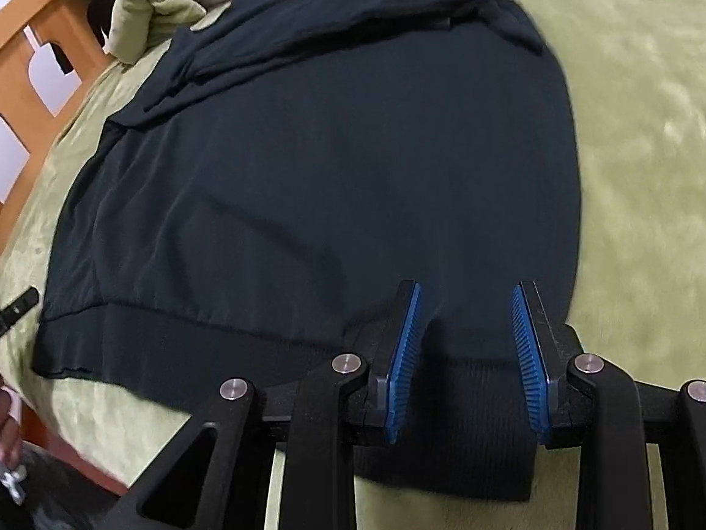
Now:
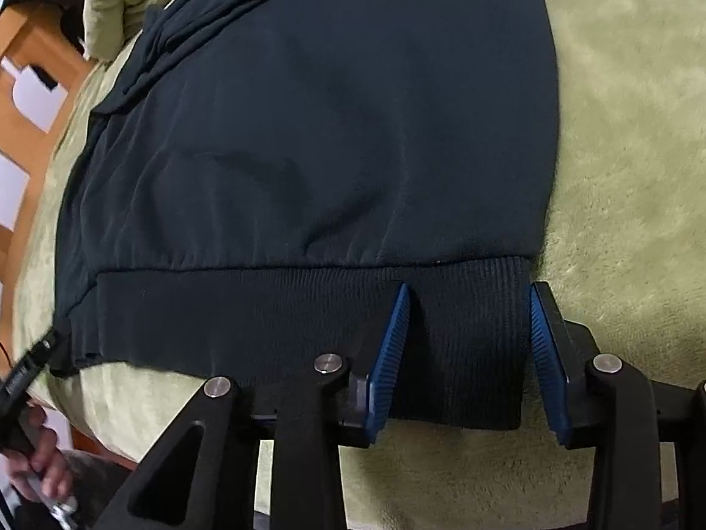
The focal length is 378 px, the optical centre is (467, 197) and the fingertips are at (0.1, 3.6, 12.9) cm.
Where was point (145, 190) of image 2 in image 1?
[175, 234]
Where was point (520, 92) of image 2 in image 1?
[549, 225]
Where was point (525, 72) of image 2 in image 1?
[554, 207]
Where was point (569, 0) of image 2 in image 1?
[597, 138]
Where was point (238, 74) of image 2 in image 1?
[277, 138]
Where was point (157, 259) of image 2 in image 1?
[182, 309]
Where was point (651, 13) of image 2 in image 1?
[665, 157]
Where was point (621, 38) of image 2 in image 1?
[637, 182]
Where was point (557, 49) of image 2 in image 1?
[582, 187]
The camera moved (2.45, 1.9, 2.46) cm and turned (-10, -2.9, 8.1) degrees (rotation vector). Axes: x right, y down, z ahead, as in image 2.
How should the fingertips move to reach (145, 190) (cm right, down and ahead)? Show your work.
Same point in image 1: (175, 234)
Lens distortion: too large to triangulate
Estimated depth ≈ 17.2 cm
Right of the camera ≈ -20.0 cm
Down from the camera ≈ -0.4 cm
Offset = (right, down, depth) - fingertips = (-20.0, -0.4, 17.2) - (0.1, 3.6, 12.9) = (-20.1, -4.0, 4.3) cm
Is that point where the fingertips would close? no
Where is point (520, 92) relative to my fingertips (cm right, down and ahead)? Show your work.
Same point in image 1: (549, 225)
Lens distortion: small
Corrected for the turn = (549, 225) rotated by (10, 2.9, -8.1) degrees = (568, 146)
Parallax in y = 146 - 92 = 54 px
Pixels from centre = 146 - 197 = -51 px
Depth = (focal length × move down - pixels from centre × move ahead) / parallax = (378 × 1.9 - (-51) × 2.46) / 54 = (718.2 - (-125.46)) / 54 = 843.66 / 54 = 15.6 cm
Right of the camera ≈ 2.3 cm
Down from the camera ≈ -4.5 cm
Offset = (right, down, depth) - fingertips = (2.3, -4.5, 15.6) - (0.1, 3.6, 12.9) = (2.2, -8.1, 2.7) cm
Is that point where the fingertips would close? no
